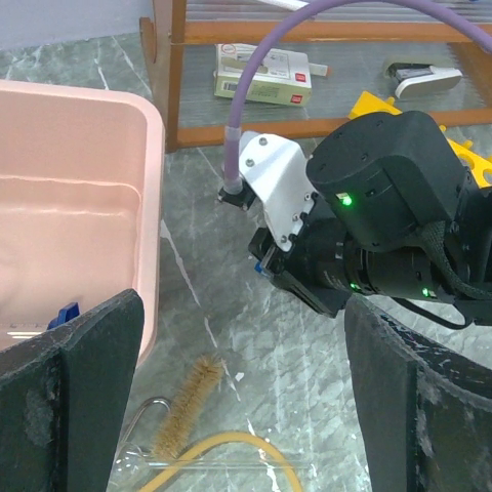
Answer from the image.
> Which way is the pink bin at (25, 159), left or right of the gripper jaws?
left
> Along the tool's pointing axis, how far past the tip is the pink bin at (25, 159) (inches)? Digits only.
8.6
